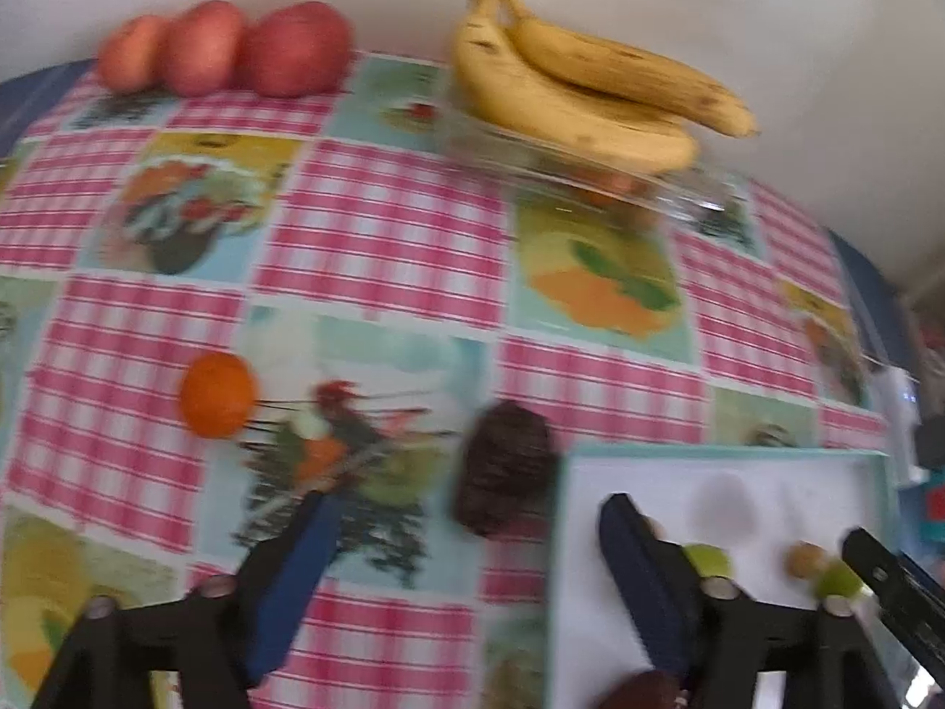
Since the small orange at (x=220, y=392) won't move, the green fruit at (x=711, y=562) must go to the left in the image to meet it.
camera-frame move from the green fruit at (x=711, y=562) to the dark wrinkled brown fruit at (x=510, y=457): 3.5 inches to the left, 1.9 inches up and 0.3 inches forward
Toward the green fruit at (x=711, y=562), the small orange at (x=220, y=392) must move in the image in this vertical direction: down.
